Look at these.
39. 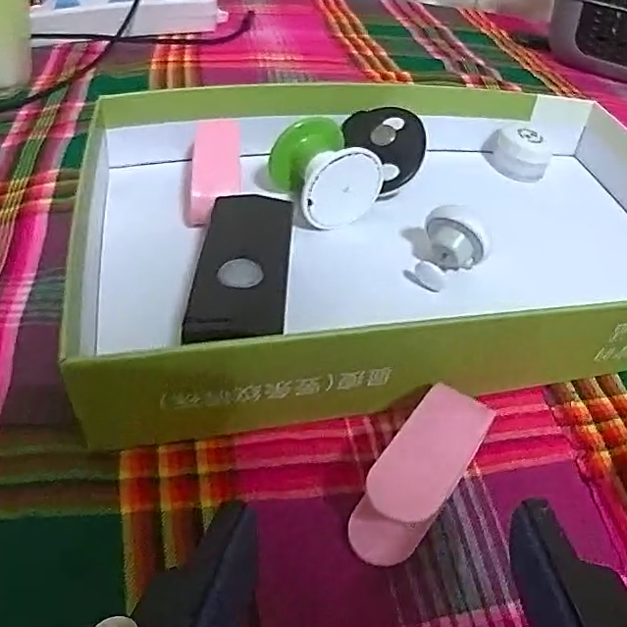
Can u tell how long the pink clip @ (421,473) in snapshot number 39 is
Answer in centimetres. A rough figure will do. Approximately 5cm
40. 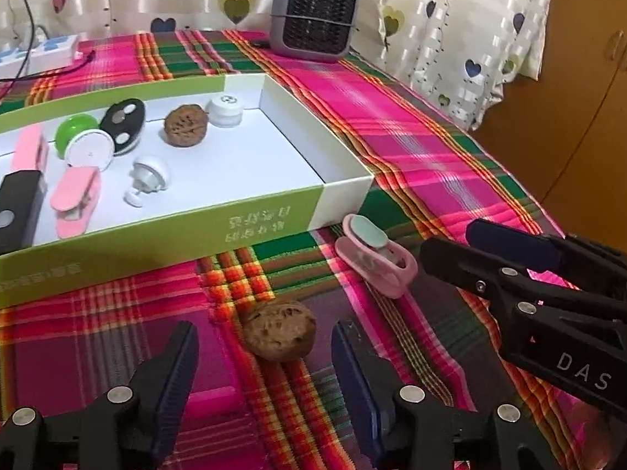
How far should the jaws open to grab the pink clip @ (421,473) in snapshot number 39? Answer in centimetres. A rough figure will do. Approximately 2cm
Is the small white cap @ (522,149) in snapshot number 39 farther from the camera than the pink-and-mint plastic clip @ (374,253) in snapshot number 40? Yes
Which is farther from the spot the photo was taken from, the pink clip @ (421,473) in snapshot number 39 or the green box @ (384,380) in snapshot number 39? The green box
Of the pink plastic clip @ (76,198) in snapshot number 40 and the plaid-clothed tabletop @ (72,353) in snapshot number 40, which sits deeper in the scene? The pink plastic clip
